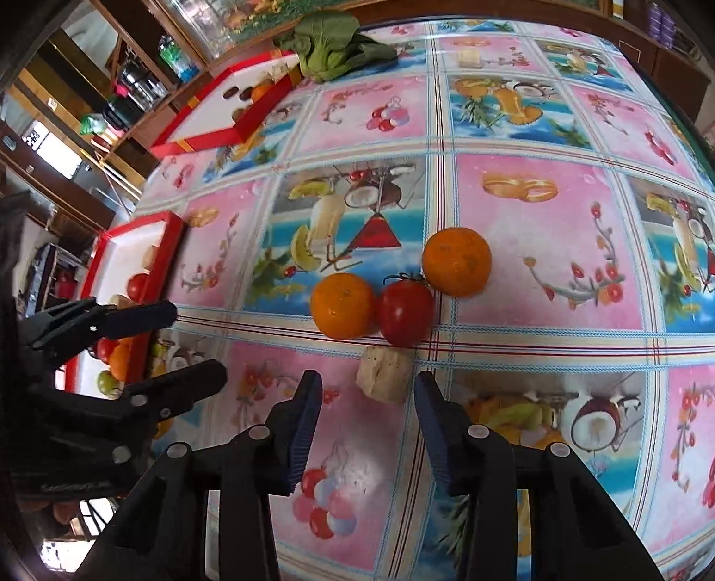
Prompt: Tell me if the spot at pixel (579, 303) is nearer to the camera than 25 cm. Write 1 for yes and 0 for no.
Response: 1

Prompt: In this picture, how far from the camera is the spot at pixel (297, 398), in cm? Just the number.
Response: 9.8

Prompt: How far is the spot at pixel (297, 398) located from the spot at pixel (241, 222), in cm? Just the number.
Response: 18.4

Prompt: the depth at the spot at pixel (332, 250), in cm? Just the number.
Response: 18.6

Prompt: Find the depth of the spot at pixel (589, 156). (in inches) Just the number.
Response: 5.9

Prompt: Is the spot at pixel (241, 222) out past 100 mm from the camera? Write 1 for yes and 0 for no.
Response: 1

